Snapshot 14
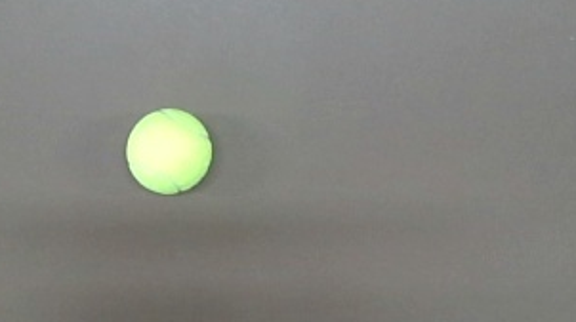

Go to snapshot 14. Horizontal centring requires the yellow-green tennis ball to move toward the right.
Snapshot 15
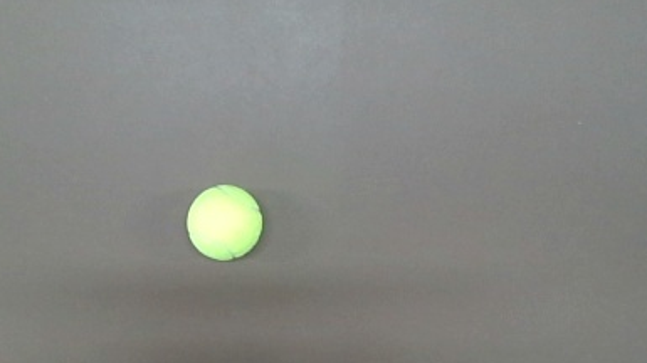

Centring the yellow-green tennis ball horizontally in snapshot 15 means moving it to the right.
